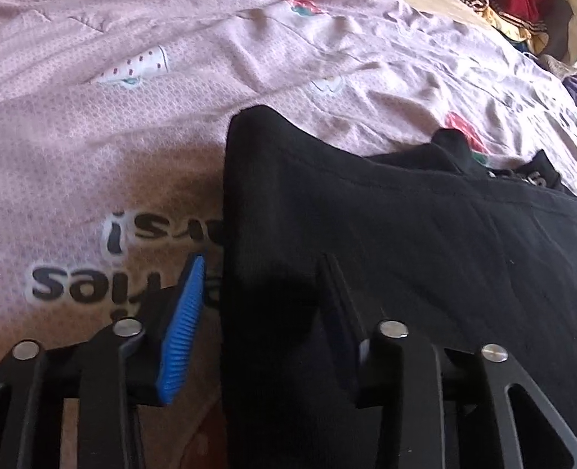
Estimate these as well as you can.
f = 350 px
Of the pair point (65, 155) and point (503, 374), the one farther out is point (65, 155).
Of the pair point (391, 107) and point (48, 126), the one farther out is point (391, 107).
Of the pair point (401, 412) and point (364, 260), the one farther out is point (364, 260).
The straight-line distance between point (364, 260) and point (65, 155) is 0.16 meters.
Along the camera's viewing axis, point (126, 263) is 0.14 meters out.
